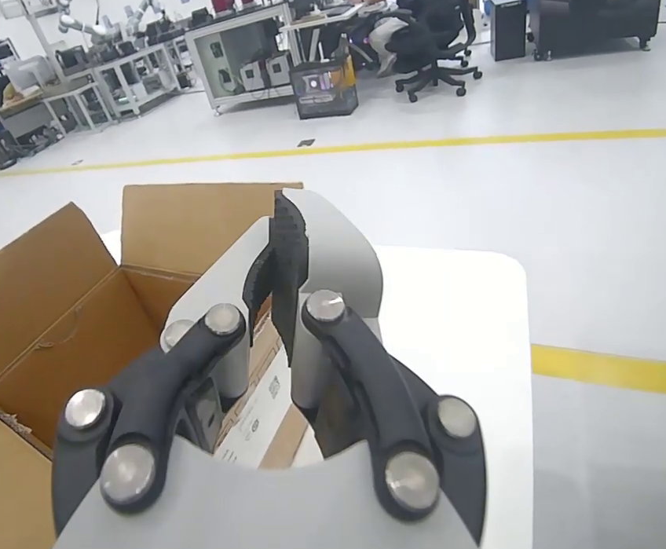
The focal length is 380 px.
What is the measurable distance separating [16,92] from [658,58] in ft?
21.861

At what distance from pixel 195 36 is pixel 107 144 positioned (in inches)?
62.94

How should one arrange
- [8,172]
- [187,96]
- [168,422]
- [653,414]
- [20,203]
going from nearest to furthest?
1. [168,422]
2. [653,414]
3. [20,203]
4. [8,172]
5. [187,96]

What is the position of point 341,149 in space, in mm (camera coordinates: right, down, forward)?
(40, -834, 2480)

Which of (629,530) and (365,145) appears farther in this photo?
(365,145)

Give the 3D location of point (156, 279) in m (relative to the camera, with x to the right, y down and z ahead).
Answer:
(-0.243, 0.009, 0.492)

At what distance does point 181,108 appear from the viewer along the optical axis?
4.298 m

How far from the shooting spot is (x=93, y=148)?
383.1 centimetres

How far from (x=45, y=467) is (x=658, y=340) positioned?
1.439m

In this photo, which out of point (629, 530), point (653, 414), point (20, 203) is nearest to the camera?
point (629, 530)

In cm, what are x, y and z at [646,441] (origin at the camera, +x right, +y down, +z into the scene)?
(73.4, 39.0, 98.0)

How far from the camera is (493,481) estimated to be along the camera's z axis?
0.404 metres

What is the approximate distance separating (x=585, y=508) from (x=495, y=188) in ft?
4.307

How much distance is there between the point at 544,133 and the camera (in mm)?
2131

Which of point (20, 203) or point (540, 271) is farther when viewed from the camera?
point (20, 203)

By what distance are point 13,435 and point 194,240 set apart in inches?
10.39

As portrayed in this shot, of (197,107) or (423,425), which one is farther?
(197,107)

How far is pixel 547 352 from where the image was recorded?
3.921 feet

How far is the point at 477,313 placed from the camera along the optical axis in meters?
0.556

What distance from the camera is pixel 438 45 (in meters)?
2.690

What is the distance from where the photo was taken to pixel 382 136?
251.1cm

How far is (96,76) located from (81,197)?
8.397 ft

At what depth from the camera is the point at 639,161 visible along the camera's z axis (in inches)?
70.23
